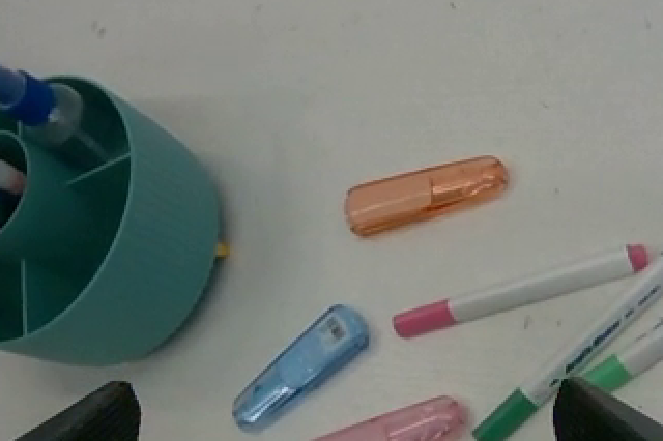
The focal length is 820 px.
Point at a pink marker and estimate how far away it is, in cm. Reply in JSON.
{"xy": [612, 266], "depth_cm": 36.7}
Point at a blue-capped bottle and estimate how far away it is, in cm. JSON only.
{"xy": [44, 106], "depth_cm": 39.1}
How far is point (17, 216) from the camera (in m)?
0.384
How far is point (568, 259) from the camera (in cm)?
38.2
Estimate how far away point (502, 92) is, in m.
0.421
